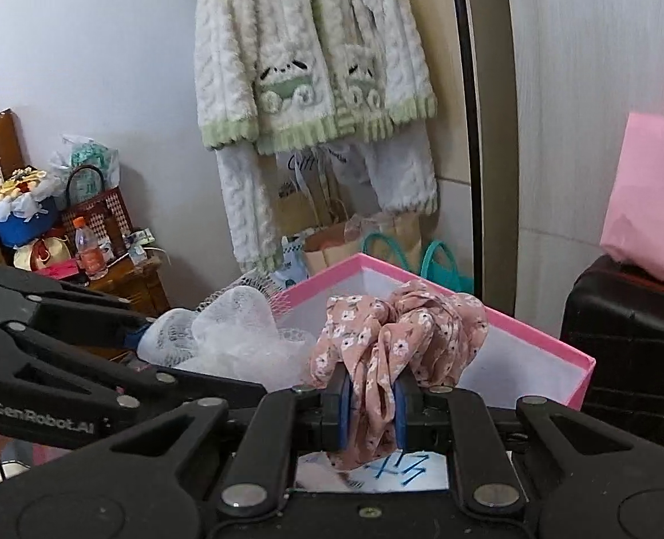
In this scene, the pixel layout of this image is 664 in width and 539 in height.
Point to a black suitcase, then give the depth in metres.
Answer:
(655, 346), 0.535 metres

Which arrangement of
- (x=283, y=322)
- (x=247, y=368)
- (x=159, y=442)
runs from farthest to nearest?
(x=283, y=322)
(x=247, y=368)
(x=159, y=442)

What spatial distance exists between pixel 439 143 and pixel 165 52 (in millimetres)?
940

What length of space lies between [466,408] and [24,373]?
0.402 feet

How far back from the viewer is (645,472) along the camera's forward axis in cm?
5.0

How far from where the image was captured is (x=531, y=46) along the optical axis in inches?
27.46

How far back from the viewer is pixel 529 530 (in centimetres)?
4.6

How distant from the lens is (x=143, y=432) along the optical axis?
0.076m

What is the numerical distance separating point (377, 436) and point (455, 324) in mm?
49

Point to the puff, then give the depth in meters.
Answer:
(242, 329), 0.191 meters

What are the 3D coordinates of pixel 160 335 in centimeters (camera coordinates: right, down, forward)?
(-8.3, 3.1, 19.2)

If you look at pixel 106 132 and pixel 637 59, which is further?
pixel 106 132

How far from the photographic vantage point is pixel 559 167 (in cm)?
77.6

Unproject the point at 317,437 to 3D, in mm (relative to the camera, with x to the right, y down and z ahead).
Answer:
(-4, 39, 94)

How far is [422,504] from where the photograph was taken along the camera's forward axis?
0.054 m

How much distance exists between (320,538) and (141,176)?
1476 mm

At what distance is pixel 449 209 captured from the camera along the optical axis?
1.195 m

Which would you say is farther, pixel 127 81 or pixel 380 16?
pixel 127 81

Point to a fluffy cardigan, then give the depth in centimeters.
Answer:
[305,43], 81.8 centimeters

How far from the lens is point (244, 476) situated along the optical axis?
0.204ft

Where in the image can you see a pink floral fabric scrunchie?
(403, 329)
